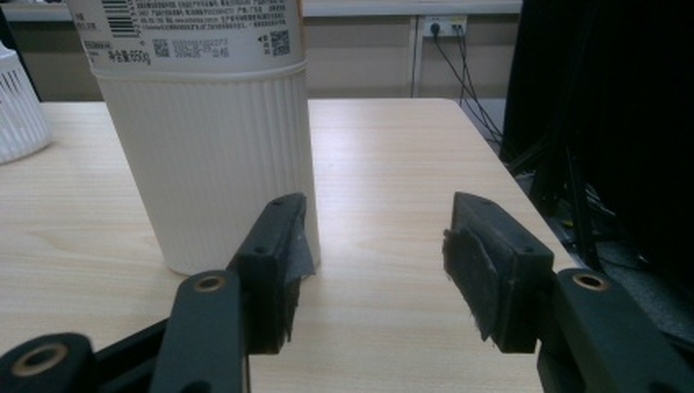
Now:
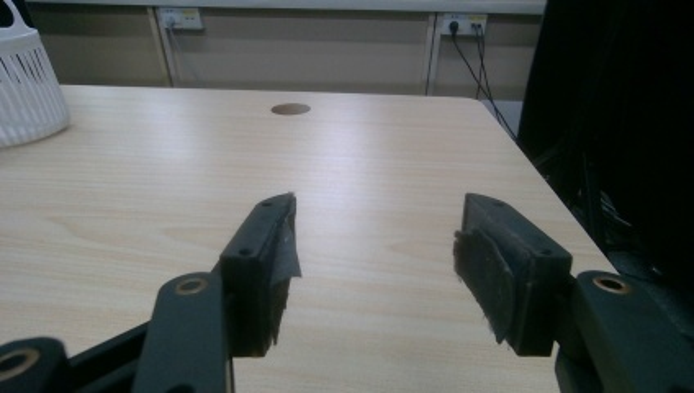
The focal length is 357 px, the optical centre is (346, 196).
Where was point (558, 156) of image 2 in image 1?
[543, 151]
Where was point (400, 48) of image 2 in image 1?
[383, 52]
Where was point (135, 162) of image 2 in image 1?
[117, 176]
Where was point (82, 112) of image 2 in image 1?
[65, 128]
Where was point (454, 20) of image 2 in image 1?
[435, 22]
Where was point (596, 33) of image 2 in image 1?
[572, 30]
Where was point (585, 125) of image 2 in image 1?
[566, 119]
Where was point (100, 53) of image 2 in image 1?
[84, 69]
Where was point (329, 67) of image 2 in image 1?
[314, 74]
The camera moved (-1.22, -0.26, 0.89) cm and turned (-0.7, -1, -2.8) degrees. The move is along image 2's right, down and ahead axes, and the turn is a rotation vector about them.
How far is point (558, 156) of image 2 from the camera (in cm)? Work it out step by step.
In image 1: (543, 151)
Lens distortion: small
Corrected for the turn = (543, 151) rotated by (0.7, 1, 2.8) degrees = (554, 156)
Parallax in x = 554 - 558 = -4 px, too small to triangulate
Depth by eye ~ 122.4 cm
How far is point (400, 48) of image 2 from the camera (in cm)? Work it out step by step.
In image 1: (383, 52)
Lens distortion: small
Corrected for the turn = (383, 52) rotated by (0.7, 1, 2.8) degrees = (397, 49)
Parallax in x = 397 - 400 = -3 px, too small to triangulate
Depth by eye ~ 153.6 cm
